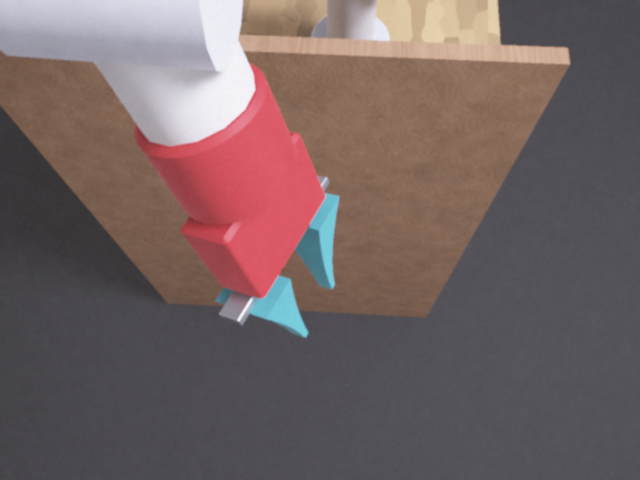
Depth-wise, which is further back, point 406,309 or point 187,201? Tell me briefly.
The more distant is point 406,309.
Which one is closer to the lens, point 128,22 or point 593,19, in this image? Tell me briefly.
Closer: point 128,22
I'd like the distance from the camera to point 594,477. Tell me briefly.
Point 594,477 sits about 49.9 inches away.
